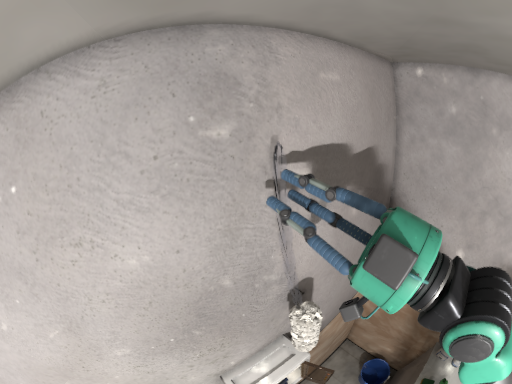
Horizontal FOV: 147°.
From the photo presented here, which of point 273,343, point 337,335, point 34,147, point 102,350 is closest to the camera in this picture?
point 34,147

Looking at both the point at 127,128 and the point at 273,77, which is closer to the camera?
the point at 127,128

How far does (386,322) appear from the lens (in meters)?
1.077

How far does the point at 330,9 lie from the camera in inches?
7.18

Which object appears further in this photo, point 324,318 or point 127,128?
point 324,318

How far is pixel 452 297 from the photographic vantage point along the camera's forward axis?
9.1 centimetres

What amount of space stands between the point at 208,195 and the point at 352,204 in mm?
191

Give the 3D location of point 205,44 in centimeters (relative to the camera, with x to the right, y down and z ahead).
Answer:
(-6.8, -19.8, 21.1)

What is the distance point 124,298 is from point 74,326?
0.421 ft

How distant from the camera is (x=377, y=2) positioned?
13.8cm

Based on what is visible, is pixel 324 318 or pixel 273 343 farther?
pixel 324 318

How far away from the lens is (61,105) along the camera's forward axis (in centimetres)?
13.3

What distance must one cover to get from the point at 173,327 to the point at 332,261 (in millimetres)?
324

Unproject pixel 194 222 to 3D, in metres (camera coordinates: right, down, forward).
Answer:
(-0.089, 0.044, 0.278)

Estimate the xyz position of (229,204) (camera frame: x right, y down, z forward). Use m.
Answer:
(-0.041, 0.019, 0.306)

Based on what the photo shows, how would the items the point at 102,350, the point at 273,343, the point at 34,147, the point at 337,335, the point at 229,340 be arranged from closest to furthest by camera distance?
1. the point at 34,147
2. the point at 102,350
3. the point at 229,340
4. the point at 273,343
5. the point at 337,335

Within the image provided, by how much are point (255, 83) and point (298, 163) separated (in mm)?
169

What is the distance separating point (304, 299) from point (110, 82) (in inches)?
27.49

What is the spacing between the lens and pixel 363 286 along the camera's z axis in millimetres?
152

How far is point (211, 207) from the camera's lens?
11.37 inches

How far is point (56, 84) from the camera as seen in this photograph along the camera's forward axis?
4.71 inches

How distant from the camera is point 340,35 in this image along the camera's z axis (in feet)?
0.993

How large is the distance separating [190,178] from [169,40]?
18.8 cm
